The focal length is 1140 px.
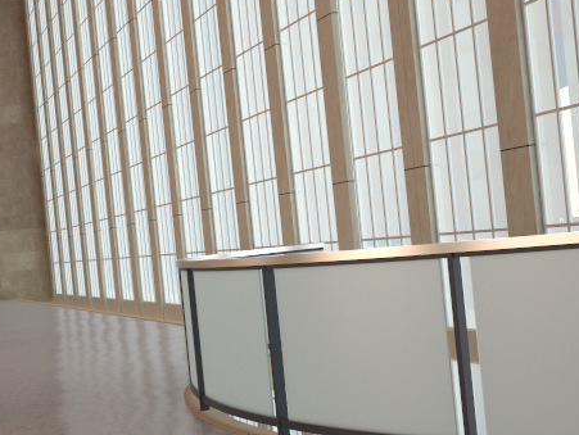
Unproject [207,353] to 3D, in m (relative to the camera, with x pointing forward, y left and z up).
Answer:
(12.63, 0.92, -1.52)

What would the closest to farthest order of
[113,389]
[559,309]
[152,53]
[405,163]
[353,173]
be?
[559,309]
[113,389]
[405,163]
[353,173]
[152,53]

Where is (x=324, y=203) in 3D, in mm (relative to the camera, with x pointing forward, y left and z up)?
(25284, -756, 309)

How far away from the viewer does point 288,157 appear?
87.8ft

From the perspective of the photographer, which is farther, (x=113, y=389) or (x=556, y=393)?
(x=113, y=389)

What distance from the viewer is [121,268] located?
148 feet

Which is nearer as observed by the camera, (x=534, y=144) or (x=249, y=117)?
(x=534, y=144)

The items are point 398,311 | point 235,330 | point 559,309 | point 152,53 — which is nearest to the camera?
point 559,309

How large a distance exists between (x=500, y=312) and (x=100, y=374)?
10.7 meters

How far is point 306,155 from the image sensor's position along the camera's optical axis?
26.0 meters

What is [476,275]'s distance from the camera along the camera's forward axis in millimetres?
8865

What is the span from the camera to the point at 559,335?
848 cm

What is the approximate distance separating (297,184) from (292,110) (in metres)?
1.71

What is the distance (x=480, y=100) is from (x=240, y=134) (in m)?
11.9

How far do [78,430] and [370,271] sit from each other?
464 centimetres

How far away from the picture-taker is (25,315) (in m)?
40.8

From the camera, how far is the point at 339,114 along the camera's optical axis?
77.9 ft

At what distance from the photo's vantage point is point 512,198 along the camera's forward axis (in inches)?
707

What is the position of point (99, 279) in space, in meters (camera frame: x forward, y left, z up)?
(48.65, 8.22, -2.67)

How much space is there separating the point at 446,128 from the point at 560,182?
336 centimetres

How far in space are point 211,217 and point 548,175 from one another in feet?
55.1

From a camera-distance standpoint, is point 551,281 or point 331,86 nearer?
point 551,281

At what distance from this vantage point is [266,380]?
1104cm
